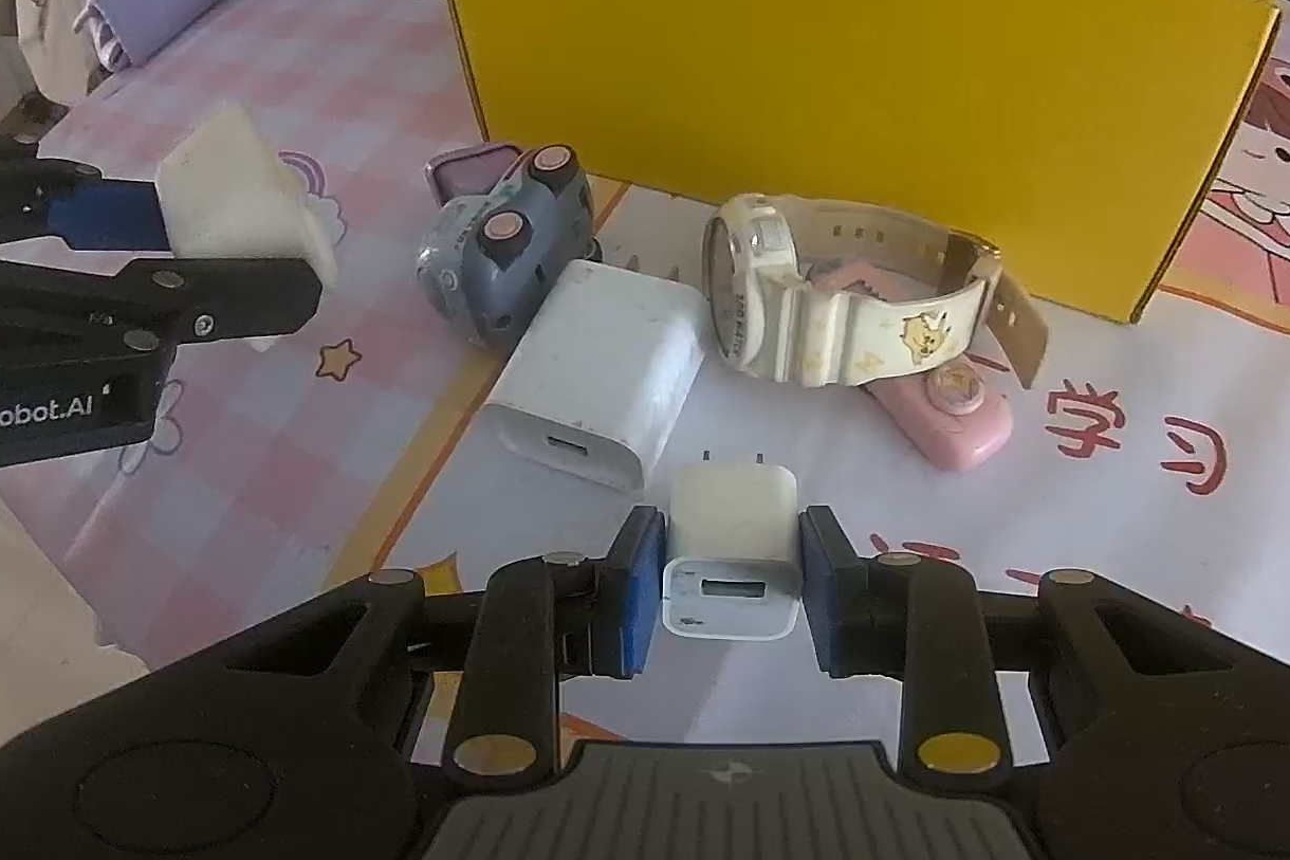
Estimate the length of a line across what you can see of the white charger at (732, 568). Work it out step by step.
Real size ≈ 3.4 cm
Edges: (731, 639), (734, 463)
Apparent size = √((734 - 731)² + (639 - 463)²) = 176 px
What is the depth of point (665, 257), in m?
0.250
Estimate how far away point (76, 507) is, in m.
0.191
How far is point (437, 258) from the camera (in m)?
0.204
